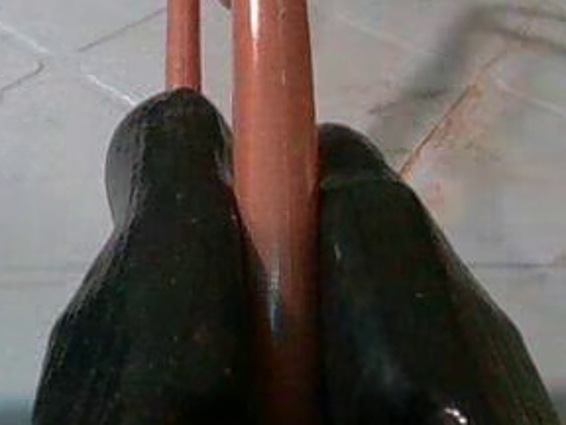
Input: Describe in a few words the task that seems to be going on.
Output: Gripping a pinkish-red bar
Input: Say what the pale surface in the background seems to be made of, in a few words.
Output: Ceramic or stone tiles
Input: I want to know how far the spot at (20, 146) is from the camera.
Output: It's about 7.6 in away.
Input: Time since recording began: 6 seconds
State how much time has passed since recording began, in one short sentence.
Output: 6 seconds have passed since recording began.
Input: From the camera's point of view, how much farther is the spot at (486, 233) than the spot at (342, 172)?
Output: It's 5.0 in deeper.
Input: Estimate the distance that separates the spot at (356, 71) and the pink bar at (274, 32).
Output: 7.5 in
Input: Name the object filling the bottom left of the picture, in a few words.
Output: A black gripper finger
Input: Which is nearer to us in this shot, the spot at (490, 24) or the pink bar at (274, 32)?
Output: That would be the pink bar at (274, 32).
